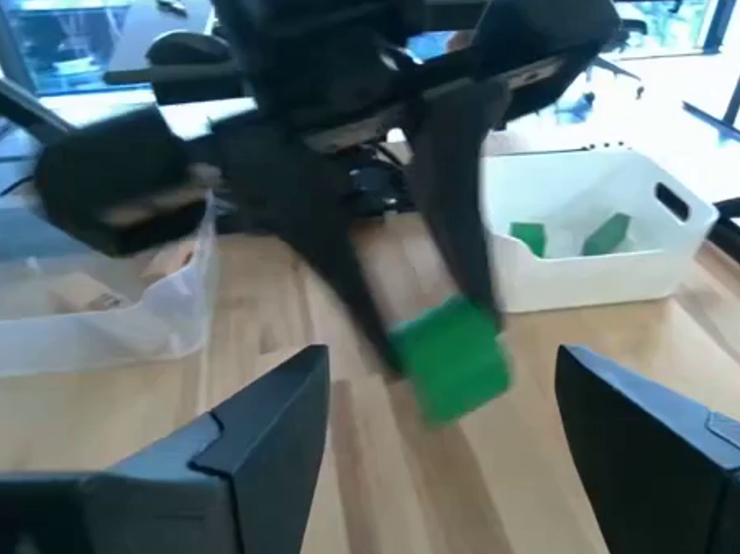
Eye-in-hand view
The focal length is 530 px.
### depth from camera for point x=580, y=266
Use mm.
Approx. 410 millimetres.

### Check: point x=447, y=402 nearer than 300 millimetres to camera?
Yep.

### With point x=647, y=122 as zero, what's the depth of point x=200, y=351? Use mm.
Approx. -2620 millimetres.

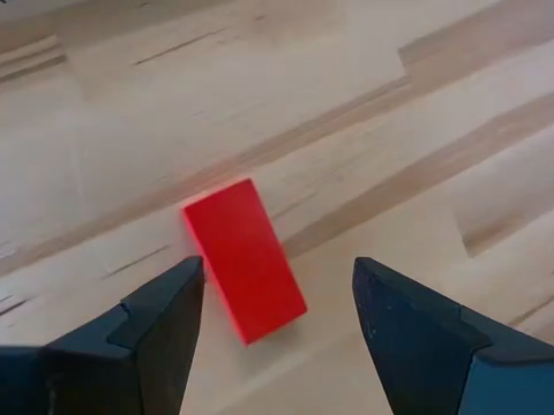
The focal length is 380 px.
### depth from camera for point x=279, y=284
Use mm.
Approx. 150 millimetres.

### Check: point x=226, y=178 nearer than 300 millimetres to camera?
Yep.

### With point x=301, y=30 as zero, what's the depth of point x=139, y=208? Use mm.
Approx. -26 millimetres.

